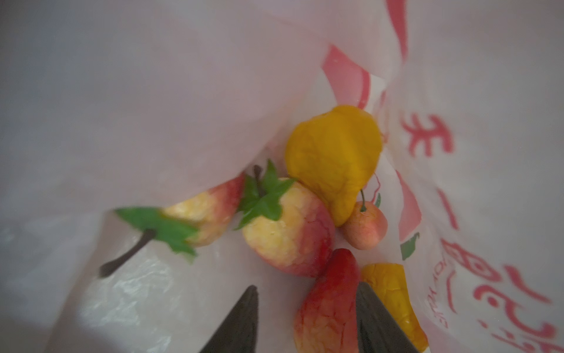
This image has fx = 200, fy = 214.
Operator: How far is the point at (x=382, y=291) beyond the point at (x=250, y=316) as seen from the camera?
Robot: 8.5 cm
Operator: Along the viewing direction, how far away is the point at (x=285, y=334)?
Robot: 14.1 cm
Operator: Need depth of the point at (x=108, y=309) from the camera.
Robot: 9.6 cm
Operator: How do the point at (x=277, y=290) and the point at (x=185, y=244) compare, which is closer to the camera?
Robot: the point at (x=185, y=244)
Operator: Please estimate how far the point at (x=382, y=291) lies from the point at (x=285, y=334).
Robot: 8.2 cm
